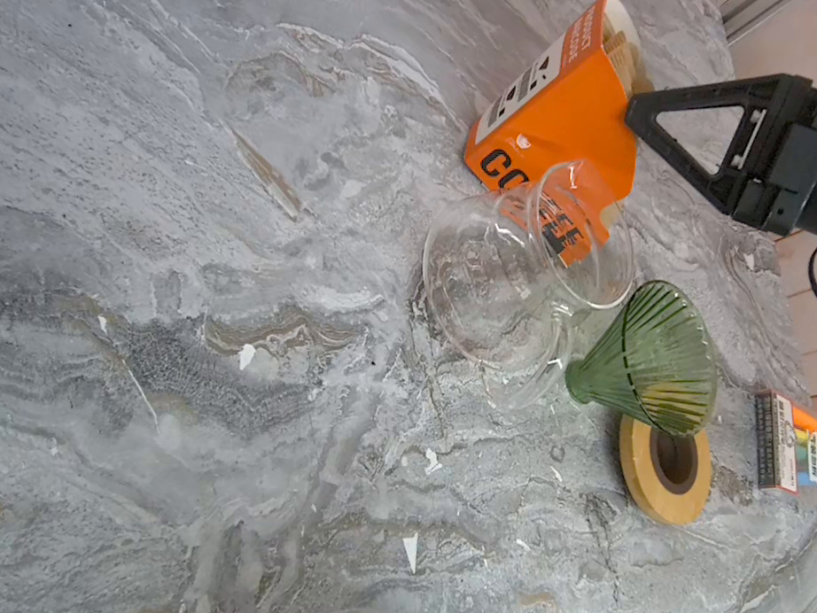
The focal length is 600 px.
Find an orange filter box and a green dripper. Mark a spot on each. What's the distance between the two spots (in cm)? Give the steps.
Orange filter box: at (556, 117), depth ≈ 36.0 cm
Green dripper: at (650, 345), depth ≈ 42.2 cm
Difference across the image ≈ 14.6 cm
Depth difference = 42.2 − 36.0 = 6.2 cm
Total distance = √(difference across the image² + depth difference²) = √(14.6² + 6.2²) = 15.9 cm
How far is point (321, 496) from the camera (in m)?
0.308
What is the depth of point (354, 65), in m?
0.369
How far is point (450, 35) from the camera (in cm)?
42.6
